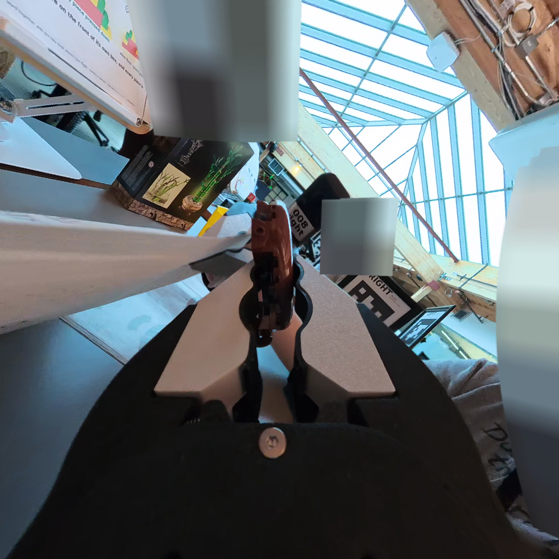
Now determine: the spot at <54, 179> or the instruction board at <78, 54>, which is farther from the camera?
The spot at <54, 179>
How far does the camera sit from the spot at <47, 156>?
Roughly 14.3 inches
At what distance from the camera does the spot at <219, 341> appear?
Roughly 3.1 inches
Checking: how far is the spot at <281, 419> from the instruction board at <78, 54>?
Roughly 20.0 inches
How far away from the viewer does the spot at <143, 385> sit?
Roughly 2.6 inches
